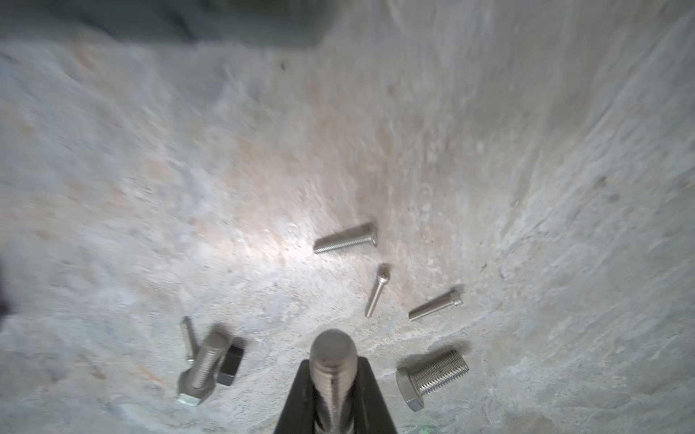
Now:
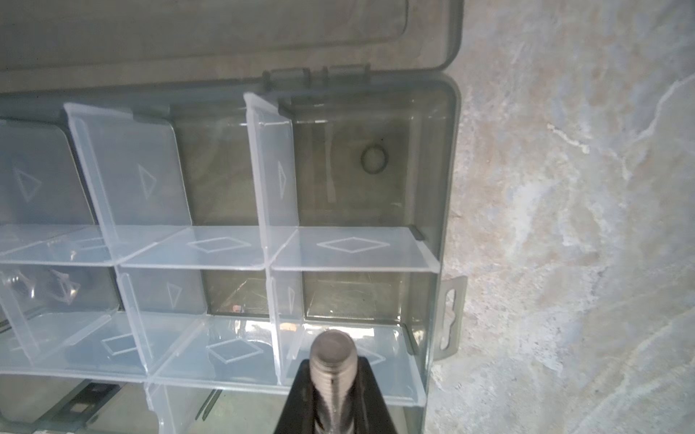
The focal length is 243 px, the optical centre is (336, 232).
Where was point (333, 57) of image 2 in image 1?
out of view
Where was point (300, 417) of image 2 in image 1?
on the gripper
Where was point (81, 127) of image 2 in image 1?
out of view
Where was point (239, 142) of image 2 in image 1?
out of view
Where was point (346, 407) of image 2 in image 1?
moved
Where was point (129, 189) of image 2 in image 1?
out of view
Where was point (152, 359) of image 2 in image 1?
out of view
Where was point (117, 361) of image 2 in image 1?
out of view
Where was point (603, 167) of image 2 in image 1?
out of view
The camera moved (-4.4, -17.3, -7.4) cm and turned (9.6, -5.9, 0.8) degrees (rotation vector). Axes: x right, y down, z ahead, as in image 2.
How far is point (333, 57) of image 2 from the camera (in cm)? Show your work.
Same point in image 1: out of view, so can't triangulate
Estimated depth ≈ 12.8 cm
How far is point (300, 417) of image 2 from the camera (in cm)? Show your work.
Same point in image 1: it moves with the camera, so can't triangulate
Estimated depth ≈ 6.3 cm
